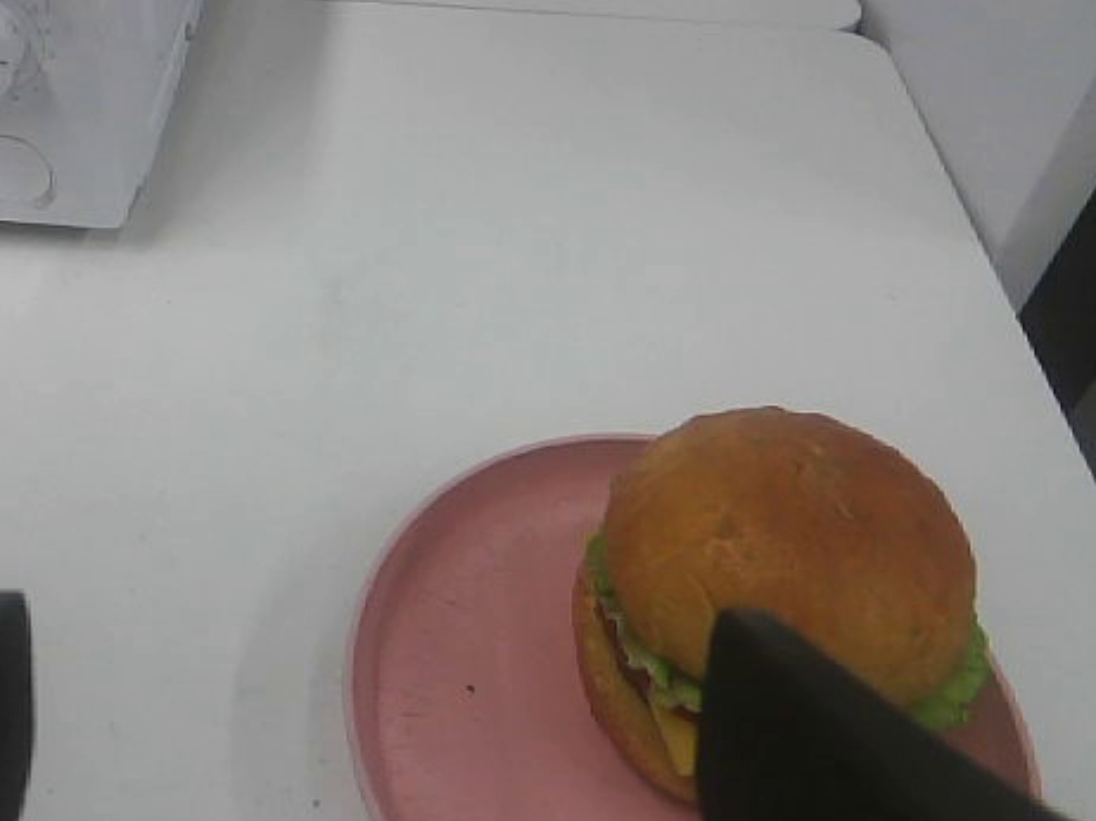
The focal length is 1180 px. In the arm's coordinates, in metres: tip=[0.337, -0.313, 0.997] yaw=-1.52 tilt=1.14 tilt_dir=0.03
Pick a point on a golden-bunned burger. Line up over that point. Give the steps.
Golden-bunned burger: pixel (784, 546)
Going straight down, the gripper lands: below the image
Offset right in the image ≈ 0.111 m
Offset up in the image ≈ 0.131 m
Image right, in the arm's axes = (cos(yaw), sin(yaw)) = (cos(-1.52), sin(-1.52)) = (0.051, -0.999)
Image up, in the arm's axes = (-sin(yaw), cos(yaw)) = (0.999, 0.051)
Move = offset right × image right + offset up × image up = 0.111 × (0.051, -0.999) + 0.131 × (0.999, 0.051) = (0.137, -0.104) m
Goal = tip + move = (0.337, -0.313) + (0.137, -0.104) = (0.474, -0.417) m
Distance to move = √(0.137² + (-0.104)²) = 0.172 m
Lined up already (within 0.02 m)? 0.172 ≥ 0.02, so no
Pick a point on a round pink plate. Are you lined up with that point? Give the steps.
Round pink plate: pixel (475, 679)
Going straight down, the gripper lands: below the image
Offset right in the image ≈ 0.043 m
Offset up in the image ≈ 0.150 m
Image right, in the arm's axes = (cos(yaw), sin(yaw)) = (cos(-1.52), sin(-1.52)) = (0.051, -0.999)
Image up, in the arm's axes = (-sin(yaw), cos(yaw)) = (0.999, 0.051)
Move = offset right × image right + offset up × image up = 0.043 × (0.051, -0.999) + 0.150 × (0.999, 0.051) = (0.152, -0.035) m
Goal = tip + move = (0.337, -0.313) + (0.152, -0.035) = (0.489, -0.348) m
Distance to move = √(0.152² + (-0.035)²) = 0.156 m
Lined up (within 0.02 m)? 0.156 ≥ 0.02, so no
